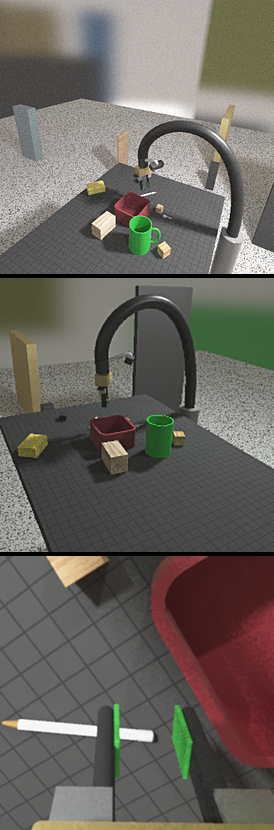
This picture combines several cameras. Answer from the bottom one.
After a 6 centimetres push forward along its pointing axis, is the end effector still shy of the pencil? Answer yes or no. yes
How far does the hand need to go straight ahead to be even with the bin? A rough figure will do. approx. 9 centimetres
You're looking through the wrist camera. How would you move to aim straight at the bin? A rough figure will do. 9 centimetres right, 2 centimetres up
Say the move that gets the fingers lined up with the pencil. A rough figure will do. 4 centimetres left, 6 centimetres down
